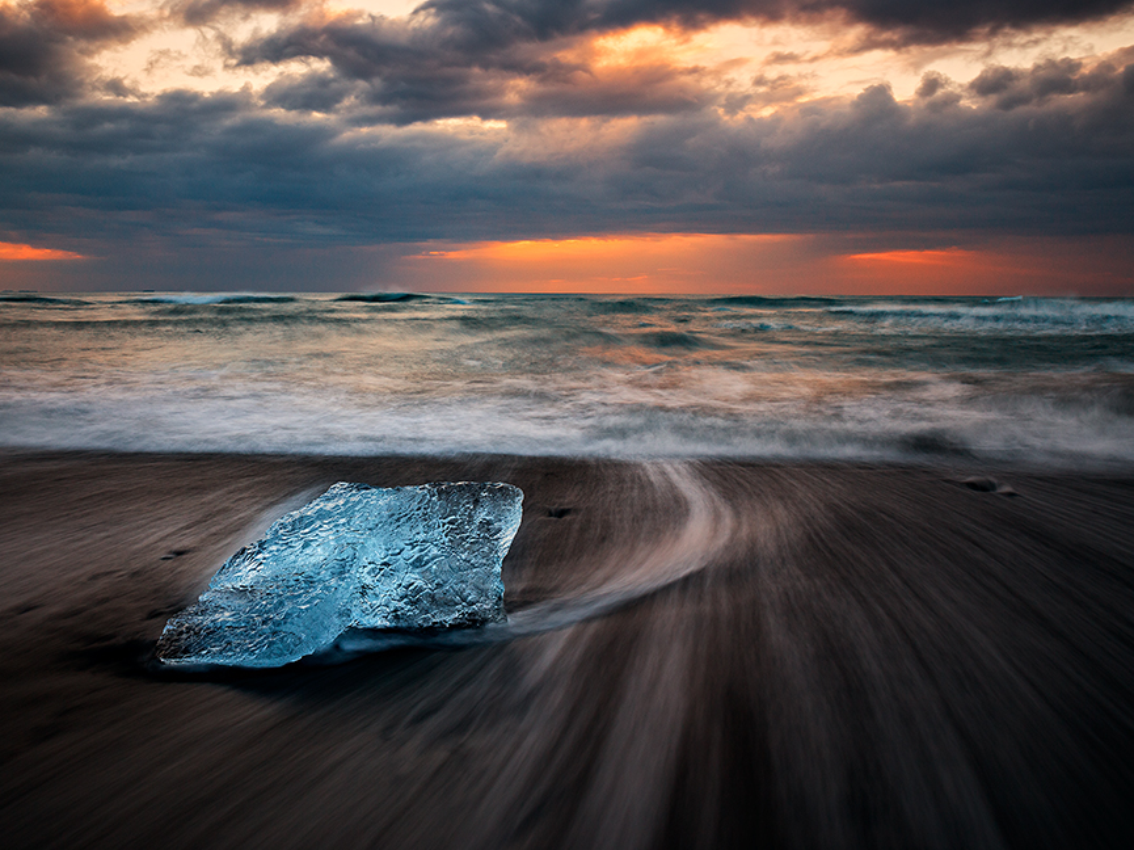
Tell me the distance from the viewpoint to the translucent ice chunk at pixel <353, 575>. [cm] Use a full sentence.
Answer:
Seen from the camera, the translucent ice chunk at pixel <353, 575> lies at a depth of 128.1 cm.
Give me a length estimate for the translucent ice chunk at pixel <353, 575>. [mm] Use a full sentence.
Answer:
At full length, the translucent ice chunk at pixel <353, 575> measures close to 700 mm.
